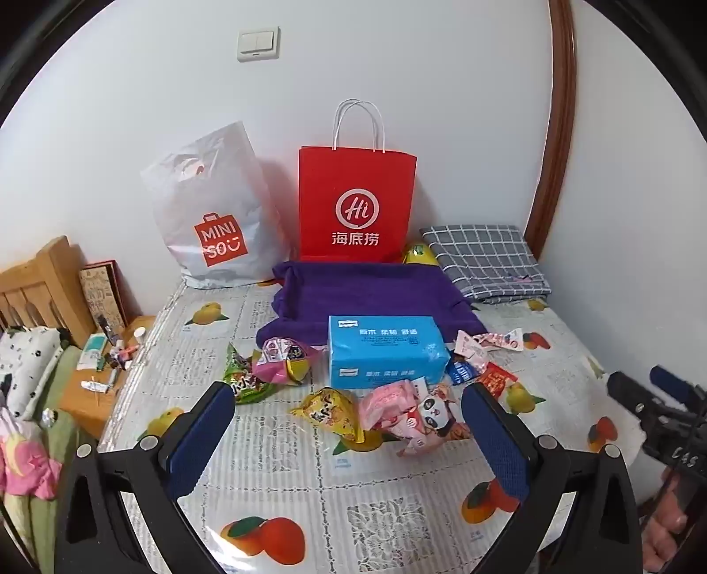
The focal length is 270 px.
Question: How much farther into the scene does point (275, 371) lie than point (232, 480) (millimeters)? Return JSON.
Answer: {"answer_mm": 75}

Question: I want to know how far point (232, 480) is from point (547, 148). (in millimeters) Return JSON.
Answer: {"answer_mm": 1001}

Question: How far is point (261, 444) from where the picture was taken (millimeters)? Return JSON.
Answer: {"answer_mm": 267}

